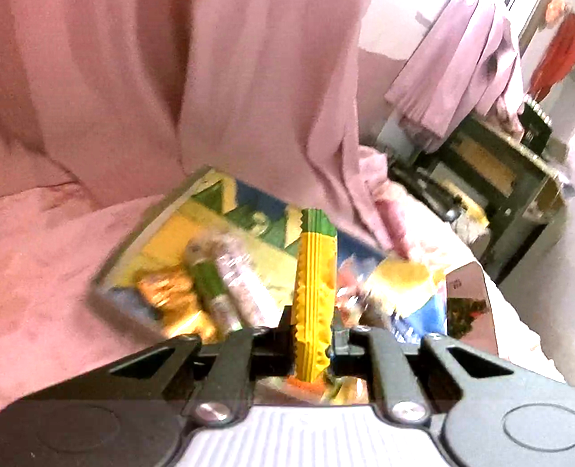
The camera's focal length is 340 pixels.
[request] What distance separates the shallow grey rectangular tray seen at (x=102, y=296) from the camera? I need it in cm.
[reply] 22.9
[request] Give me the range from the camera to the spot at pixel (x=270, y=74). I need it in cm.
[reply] 47.8
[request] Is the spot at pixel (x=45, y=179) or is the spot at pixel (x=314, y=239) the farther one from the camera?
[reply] spot at pixel (x=45, y=179)
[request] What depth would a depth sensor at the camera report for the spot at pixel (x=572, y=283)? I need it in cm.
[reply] 131.2
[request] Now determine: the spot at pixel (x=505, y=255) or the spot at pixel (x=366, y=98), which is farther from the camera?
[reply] spot at pixel (x=505, y=255)
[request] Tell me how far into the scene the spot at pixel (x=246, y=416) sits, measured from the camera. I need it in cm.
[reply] 5.9
